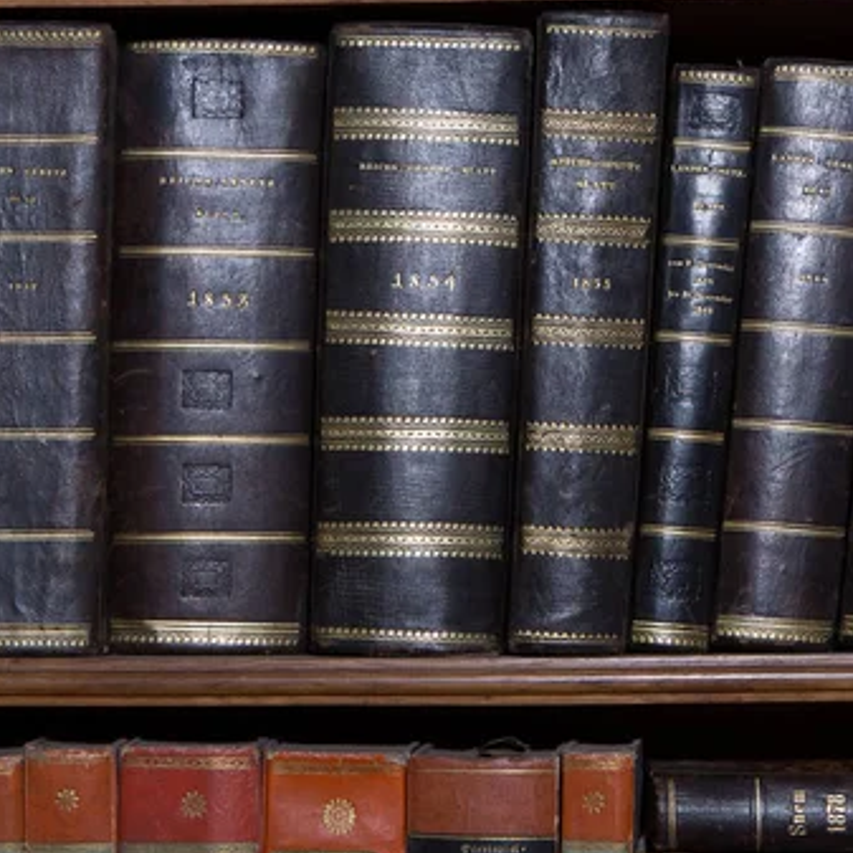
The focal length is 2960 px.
Say how far the leather-bound book at x=585, y=327 is from pixel x=251, y=373.
[A] 0.03 m [B] 0.05 m [C] 0.09 m [D] 0.14 m
[D] 0.14 m

How far away from the viewer does the leather-bound book at x=585, y=327 sit?
[A] 1.25 m [B] 2.42 m
[A] 1.25 m

What distance separates pixel x=588, y=391 from pixel x=269, y=107?
[A] 0.18 m [B] 0.39 m [C] 0.27 m
[A] 0.18 m

Tell me how far into the scene pixel x=269, y=107 sits, measured from the camera.
[A] 1.25 m [B] 2.71 m
[A] 1.25 m

Tell me how far into the scene pixel x=522, y=687 sits, measured from the camera.
[A] 4.95 m [B] 1.25 m [C] 1.98 m [D] 3.13 m
[B] 1.25 m

Along the viewing direction, how far away is pixel x=251, y=373?
[A] 2.63 m [B] 1.82 m [C] 1.26 m [D] 3.80 m
[C] 1.26 m

What distance is pixel x=588, y=391 from the camera at?
[A] 1.25 m [B] 0.42 m [C] 0.73 m
[A] 1.25 m

